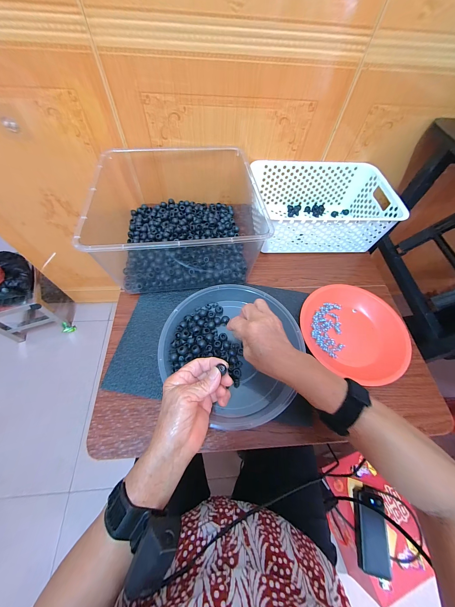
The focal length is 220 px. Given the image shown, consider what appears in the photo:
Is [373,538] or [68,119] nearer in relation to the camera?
[68,119]

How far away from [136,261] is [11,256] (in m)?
0.731

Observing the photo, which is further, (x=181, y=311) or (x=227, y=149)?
(x=227, y=149)

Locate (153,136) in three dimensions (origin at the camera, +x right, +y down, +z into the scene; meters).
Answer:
(-0.156, -0.354, 0.462)

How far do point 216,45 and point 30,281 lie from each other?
36.25 inches

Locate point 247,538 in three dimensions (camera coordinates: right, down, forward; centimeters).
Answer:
(2.6, 30.8, 28.6)

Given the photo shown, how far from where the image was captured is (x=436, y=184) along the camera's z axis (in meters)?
0.616

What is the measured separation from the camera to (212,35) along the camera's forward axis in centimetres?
34.7

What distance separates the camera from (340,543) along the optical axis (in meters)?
0.627

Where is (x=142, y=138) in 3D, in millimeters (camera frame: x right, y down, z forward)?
(-180, -352, 464)

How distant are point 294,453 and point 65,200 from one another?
82.1cm

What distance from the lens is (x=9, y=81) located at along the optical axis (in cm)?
37.8

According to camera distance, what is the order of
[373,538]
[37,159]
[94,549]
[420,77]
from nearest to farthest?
1. [94,549]
2. [420,77]
3. [37,159]
4. [373,538]

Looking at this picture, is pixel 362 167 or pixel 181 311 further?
pixel 362 167

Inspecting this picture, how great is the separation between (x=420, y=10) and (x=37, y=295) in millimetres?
1214

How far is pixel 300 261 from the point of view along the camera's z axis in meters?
0.519

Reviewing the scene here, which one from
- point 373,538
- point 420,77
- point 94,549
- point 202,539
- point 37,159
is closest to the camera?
point 94,549

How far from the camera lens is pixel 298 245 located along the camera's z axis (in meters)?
0.502

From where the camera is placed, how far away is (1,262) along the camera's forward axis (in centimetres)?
79.9

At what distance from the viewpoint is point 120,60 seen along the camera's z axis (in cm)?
36.7

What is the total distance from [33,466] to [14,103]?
125.1 centimetres

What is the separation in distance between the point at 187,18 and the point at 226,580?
73.5 cm

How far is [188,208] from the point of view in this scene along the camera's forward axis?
1.726 ft
